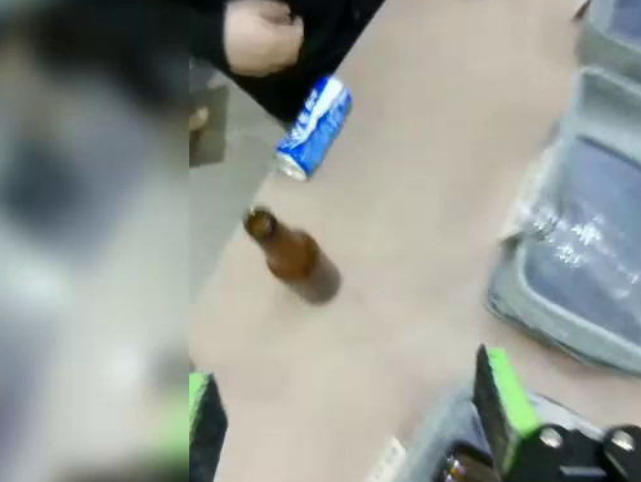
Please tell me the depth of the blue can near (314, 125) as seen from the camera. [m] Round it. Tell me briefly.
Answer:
Along the camera's viewing axis, the blue can near (314, 125) is 0.56 m out.
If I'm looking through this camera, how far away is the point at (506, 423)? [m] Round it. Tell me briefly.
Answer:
Seen from the camera, the point at (506, 423) lies at a depth of 0.10 m.
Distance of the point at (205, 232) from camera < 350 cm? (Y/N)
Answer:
Y
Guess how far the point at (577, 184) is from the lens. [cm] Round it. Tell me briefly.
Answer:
The point at (577, 184) has a depth from the camera of 49 cm.
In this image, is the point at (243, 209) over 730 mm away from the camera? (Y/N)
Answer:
Y
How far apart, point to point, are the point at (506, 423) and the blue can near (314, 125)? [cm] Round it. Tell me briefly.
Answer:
Going straight from the point at (506, 423) to the blue can near (314, 125) covers 50 cm.
